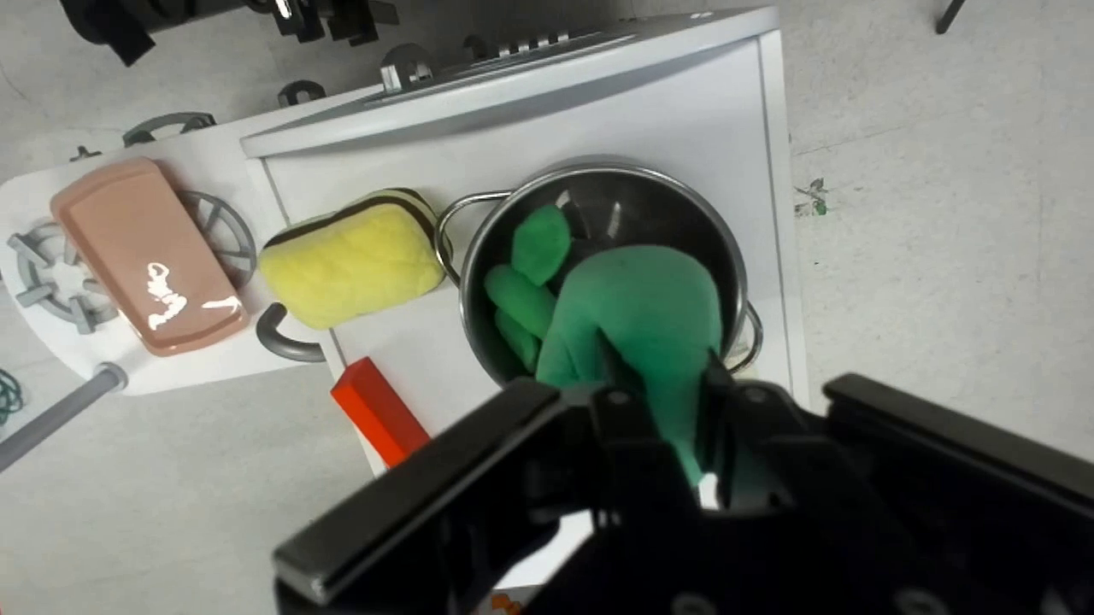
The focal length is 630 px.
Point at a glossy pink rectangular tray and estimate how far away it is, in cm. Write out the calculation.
Location: (140, 248)
Endpoints: (95, 169), (204, 348)
Span in the image = √((204 - 95)² + (348 - 169)²) = 210 px
Actual span ≈ 22.8 cm
Depth = focal length × actual span / span in the image = 630 × 22.8 / 210 = 68.4 cm
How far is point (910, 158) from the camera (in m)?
1.049
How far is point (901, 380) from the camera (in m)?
1.200
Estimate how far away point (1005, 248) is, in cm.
109.4
